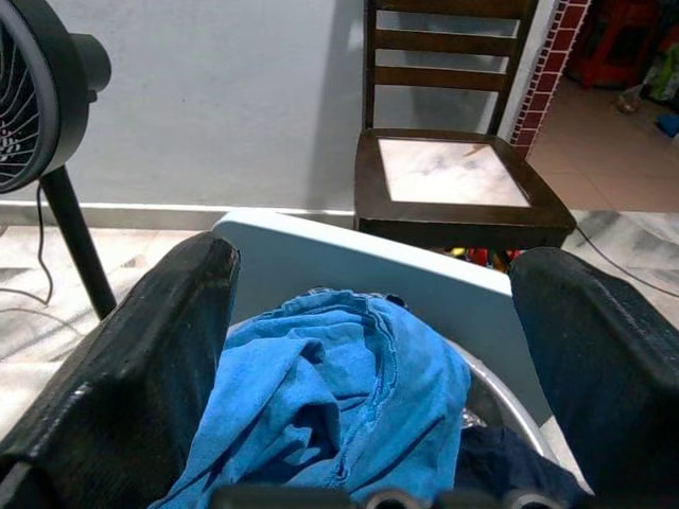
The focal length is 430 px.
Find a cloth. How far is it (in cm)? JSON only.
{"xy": [499, 463], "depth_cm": 28.9}
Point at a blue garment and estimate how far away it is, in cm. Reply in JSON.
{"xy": [293, 407], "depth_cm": 21.3}
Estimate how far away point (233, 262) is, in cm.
9.7
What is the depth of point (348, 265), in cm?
39.7
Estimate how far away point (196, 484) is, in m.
0.195
